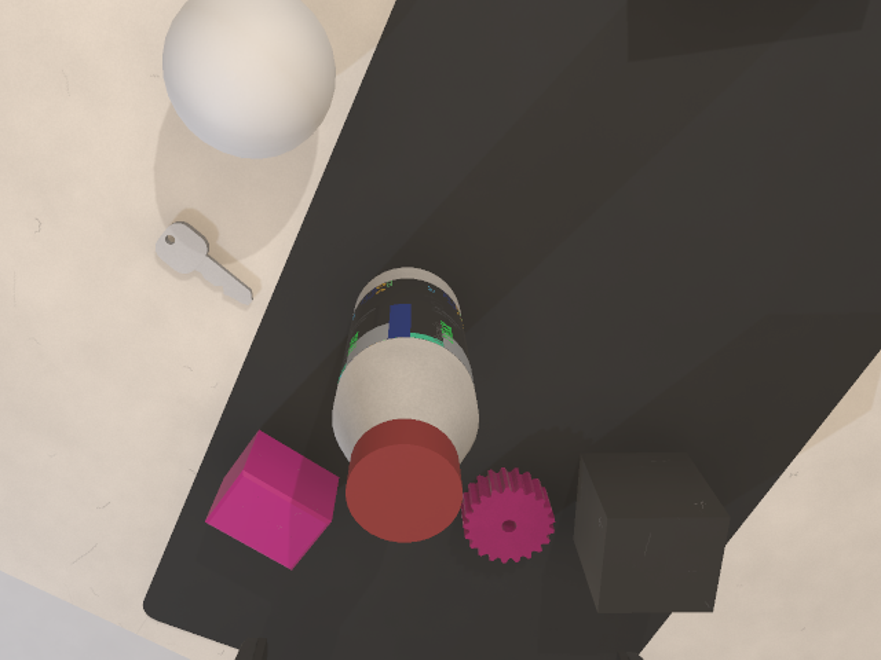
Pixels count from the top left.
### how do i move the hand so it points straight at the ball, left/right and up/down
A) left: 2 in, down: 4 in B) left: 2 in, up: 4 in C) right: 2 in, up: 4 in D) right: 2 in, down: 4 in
B)

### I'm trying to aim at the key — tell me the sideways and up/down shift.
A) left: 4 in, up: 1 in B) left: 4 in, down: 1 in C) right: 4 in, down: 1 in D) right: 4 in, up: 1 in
A)

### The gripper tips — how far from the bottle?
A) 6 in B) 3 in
B)

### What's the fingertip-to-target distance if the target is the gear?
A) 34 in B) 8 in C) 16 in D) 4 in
B)

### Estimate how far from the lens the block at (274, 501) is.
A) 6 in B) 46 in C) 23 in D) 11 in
D)

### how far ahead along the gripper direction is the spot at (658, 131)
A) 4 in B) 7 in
B)

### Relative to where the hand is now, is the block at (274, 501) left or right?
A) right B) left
B)

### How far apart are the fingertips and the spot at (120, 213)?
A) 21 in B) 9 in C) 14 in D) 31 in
B)

